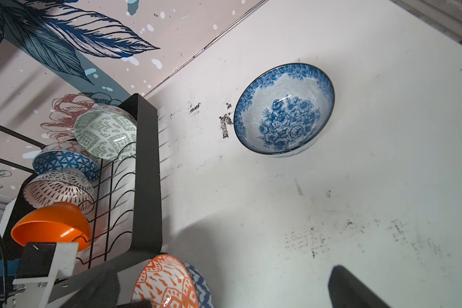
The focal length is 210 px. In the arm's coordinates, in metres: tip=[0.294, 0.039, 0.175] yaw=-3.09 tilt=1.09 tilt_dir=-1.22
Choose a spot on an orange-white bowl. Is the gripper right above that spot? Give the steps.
Orange-white bowl: pixel (168, 299)
Spot straight below the gripper: (301, 284)
Gap right in the image ~ -0.160 m
Gap up in the image ~ -0.012 m
Image right, in the arm's axes = (cos(yaw), sin(yaw)) = (cos(-3.09), sin(-3.09)) = (-0.999, -0.052)
Image up, in the arm's axes = (-sin(yaw), cos(yaw)) = (0.052, -0.999)
Move = gap right * image right + gap up * image up = -0.160 * (-0.999, -0.052) + (-0.012) * (0.052, -0.999) = (0.159, 0.020) m
Goal = tip + move = (0.294, 0.039) + (0.159, 0.020) = (0.453, 0.059) m
Length of the move = sqrt(0.159**2 + 0.020**2) = 0.160 m
Lined up (within 0.02 m)? 0.160 >= 0.02, so no
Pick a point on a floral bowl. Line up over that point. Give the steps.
Floral bowl: pixel (283, 108)
Spot straight below the gripper: (301, 284)
Gap right in the image ~ 0.017 m (measured parallel to the ground, though from here the point appears left of the landing spot)
Gap up in the image ~ 0.199 m
Image right, in the arm's axes = (cos(yaw), sin(yaw)) = (cos(-3.09), sin(-3.09)) = (-0.999, -0.052)
Image up, in the arm's axes = (-sin(yaw), cos(yaw)) = (0.052, -0.999)
Move = gap right * image right + gap up * image up = 0.017 * (-0.999, -0.052) + 0.199 * (0.052, -0.999) = (-0.007, -0.200) m
Goal = tip + move = (0.294, 0.039) + (-0.007, -0.200) = (0.287, -0.161) m
Length of the move = sqrt((-0.007)**2 + (-0.200)**2) = 0.200 m
Lined up before the move (within 0.02 m)? 0.200 >= 0.02, so no
